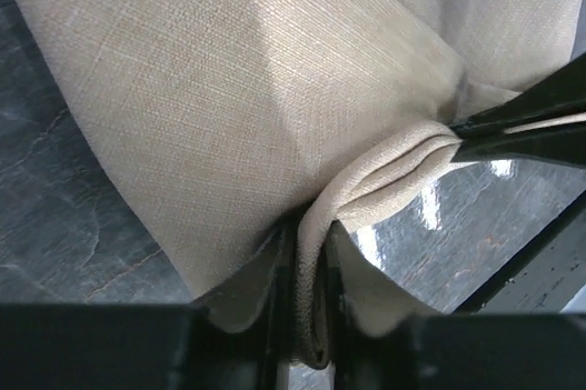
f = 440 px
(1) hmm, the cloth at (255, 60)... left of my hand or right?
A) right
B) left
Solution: B
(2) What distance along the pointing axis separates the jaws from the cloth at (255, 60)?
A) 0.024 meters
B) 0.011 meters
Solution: A
